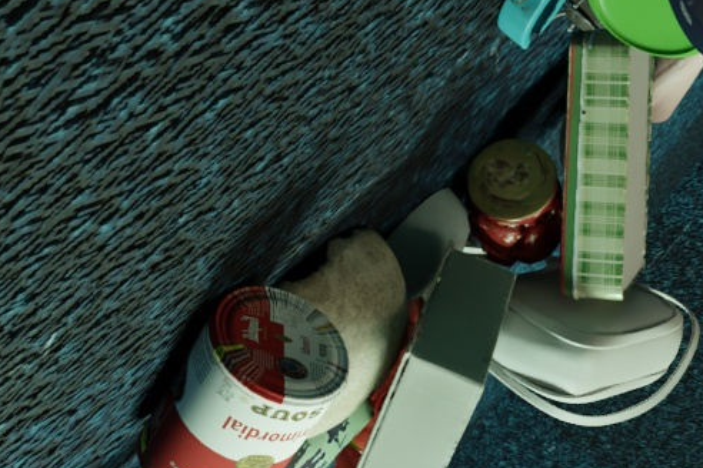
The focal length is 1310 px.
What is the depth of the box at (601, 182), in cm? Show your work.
Edge pixels: (606, 31), (599, 299)
True size: about 20.8 cm
Size in the image = sqrt((606 - 599)^2 + (299 - 31)^2) = 268 px
Depth = focal length * true size / size in the image = 1310 * 20.8 / 268 = 101.7 cm
